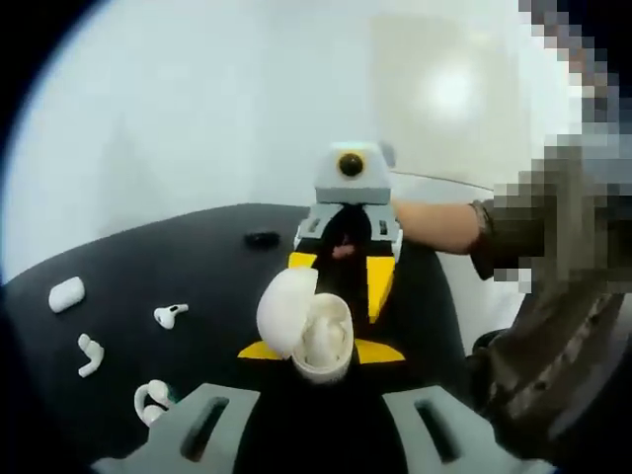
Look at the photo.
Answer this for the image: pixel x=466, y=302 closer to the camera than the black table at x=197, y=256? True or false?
False.
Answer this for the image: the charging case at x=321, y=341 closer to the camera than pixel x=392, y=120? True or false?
True.
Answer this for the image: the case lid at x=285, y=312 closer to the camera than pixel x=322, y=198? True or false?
True.
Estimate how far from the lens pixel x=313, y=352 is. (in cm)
Roughly 9 cm from the viewpoint.
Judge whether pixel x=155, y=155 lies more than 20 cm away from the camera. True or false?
True.
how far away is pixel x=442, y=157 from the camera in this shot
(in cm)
The depth is 55 cm.
